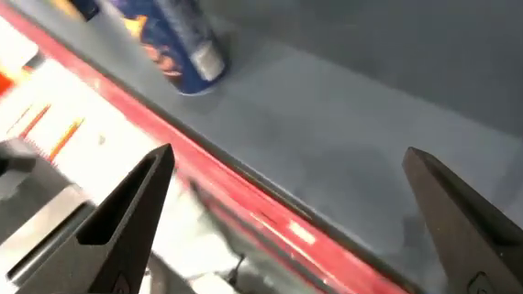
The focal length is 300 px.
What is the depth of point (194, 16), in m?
0.264
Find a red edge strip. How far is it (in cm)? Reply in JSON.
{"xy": [369, 291], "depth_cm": 23.9}
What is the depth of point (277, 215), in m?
0.271
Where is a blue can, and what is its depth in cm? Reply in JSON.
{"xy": [167, 24], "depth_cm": 24.9}
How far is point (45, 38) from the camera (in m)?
0.456
